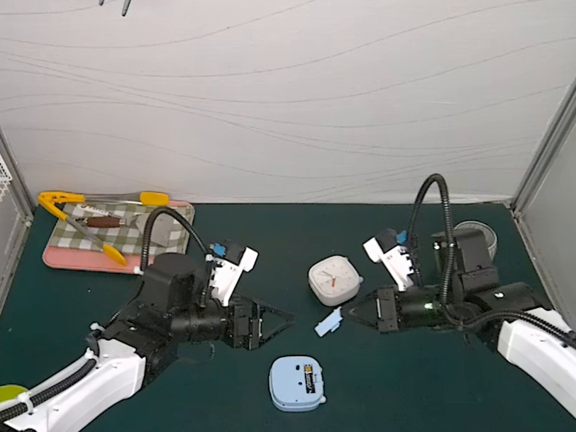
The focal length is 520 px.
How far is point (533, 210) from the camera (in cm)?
124.1
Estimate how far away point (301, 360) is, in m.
0.94
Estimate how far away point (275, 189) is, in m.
1.25
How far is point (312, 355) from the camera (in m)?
0.96
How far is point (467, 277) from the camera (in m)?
0.65
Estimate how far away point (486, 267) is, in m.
0.66
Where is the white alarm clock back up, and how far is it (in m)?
(335, 279), 1.063 m
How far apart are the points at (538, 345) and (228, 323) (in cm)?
38.4
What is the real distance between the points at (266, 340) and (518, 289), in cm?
32.8
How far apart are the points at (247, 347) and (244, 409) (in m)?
0.24
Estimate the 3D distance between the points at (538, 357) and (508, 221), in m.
0.77
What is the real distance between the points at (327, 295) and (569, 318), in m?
0.53
